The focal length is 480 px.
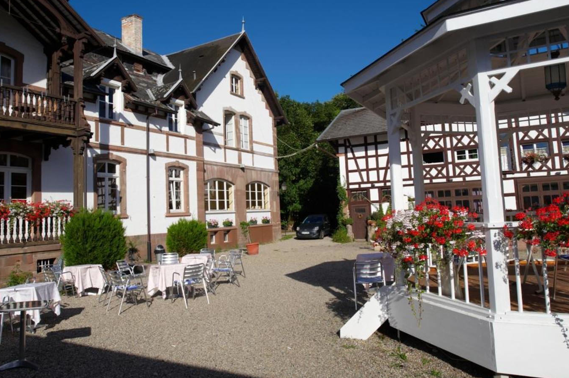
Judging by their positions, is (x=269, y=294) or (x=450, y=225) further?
(x=269, y=294)

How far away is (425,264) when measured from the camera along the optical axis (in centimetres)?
534

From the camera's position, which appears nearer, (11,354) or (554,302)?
(554,302)

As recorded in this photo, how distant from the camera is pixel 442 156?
2115cm

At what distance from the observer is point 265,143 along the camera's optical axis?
75.3 feet

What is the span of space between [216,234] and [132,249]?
185 inches

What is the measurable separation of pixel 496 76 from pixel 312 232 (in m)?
19.7

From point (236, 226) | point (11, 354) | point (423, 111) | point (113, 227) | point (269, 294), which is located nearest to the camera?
point (11, 354)

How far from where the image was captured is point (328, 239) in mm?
24708

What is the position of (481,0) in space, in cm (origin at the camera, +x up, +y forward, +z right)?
(260, 657, 271)

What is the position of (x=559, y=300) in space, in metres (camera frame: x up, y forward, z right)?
(-1.17, 5.22, 2.90)

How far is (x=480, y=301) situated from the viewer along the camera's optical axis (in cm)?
489

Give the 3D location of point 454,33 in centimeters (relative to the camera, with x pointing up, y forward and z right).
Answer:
(159, 489, 173)

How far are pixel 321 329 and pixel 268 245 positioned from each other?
14575 millimetres

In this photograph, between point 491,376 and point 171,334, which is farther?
point 171,334

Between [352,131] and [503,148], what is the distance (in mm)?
7071

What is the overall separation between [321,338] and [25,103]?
8.71 m

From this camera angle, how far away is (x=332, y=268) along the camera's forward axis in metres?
13.3

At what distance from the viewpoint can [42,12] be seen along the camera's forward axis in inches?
464

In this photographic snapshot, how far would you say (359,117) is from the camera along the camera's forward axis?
25.0 metres

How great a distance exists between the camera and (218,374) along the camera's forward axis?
16.9 ft

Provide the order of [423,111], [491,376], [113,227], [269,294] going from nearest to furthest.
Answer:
[491,376], [423,111], [269,294], [113,227]

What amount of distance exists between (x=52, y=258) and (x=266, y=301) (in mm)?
5713
